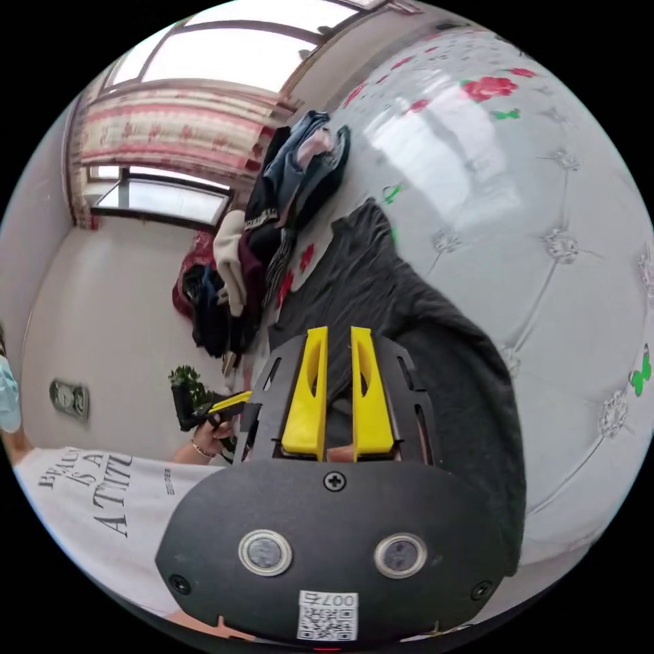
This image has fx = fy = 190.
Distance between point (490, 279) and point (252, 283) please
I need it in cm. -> 63.3
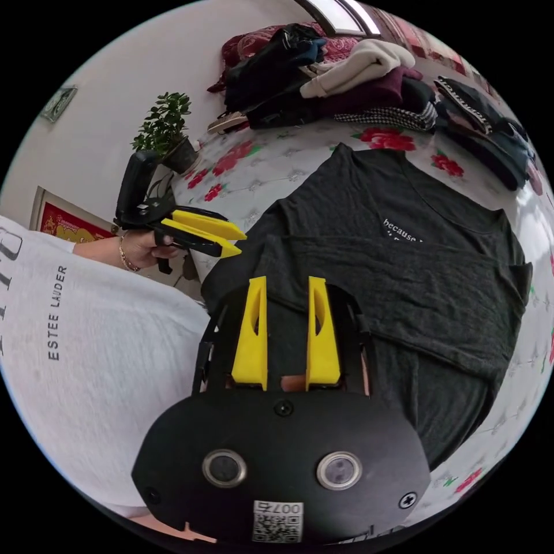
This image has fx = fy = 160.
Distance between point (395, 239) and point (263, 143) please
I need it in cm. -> 52.8
